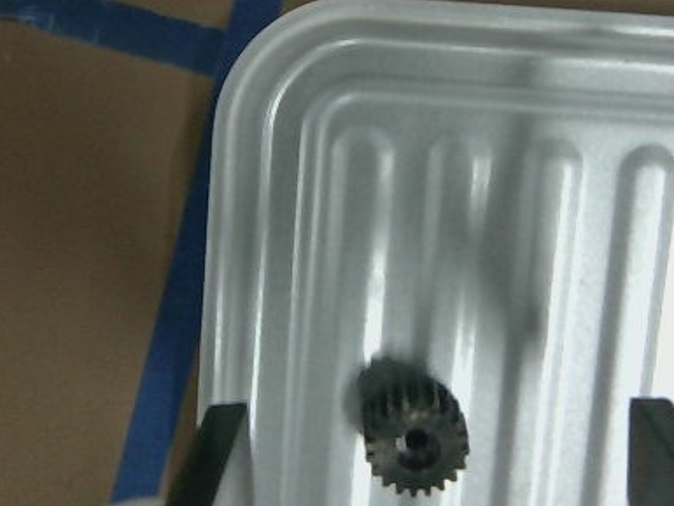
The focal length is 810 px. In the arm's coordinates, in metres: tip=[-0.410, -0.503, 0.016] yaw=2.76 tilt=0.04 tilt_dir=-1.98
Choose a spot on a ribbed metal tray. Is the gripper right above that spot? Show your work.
Ribbed metal tray: pixel (573, 210)
Going straight down, the gripper lands at: (436, 429)
Offset right in the picture ≈ 0.030 m
Offset up in the picture ≈ 0.043 m
Picture right, in the arm's axes = (cos(yaw), sin(yaw)) = (cos(2.76), sin(2.76)) = (-0.928, 0.372)
Picture up, in the arm's axes = (-sin(yaw), cos(yaw)) = (-0.372, -0.928)
Move = offset right × picture right + offset up × picture up = 0.030 × (-0.928, 0.372) + 0.043 × (-0.372, -0.928) = (-0.044, -0.029) m
Goal = tip + move = (-0.410, -0.503) + (-0.044, -0.029) = (-0.454, -0.532) m
Distance to move = √((-0.044)² + (-0.029)²) = 0.053 m
Lined up (within 0.02 m)? 0.053 ≥ 0.02, so no
